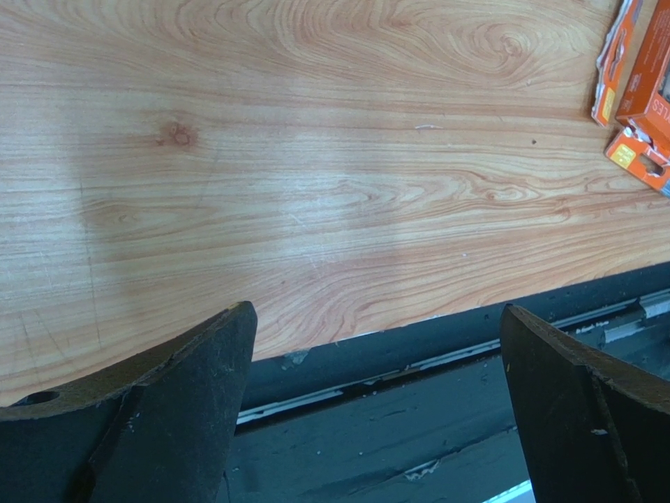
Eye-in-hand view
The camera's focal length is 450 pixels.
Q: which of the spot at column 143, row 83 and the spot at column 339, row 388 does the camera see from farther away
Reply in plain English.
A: The spot at column 339, row 388 is further.
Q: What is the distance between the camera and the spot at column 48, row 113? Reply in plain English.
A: Estimated at 19 cm.
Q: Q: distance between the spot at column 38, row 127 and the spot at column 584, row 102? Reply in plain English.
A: Estimated: 32 cm.
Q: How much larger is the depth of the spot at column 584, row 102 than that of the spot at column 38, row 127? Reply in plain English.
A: The spot at column 584, row 102 is 11 cm farther back.
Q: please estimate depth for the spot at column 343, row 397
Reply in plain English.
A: It's about 27 cm away.
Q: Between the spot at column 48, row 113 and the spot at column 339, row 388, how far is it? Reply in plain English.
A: About 20 cm.
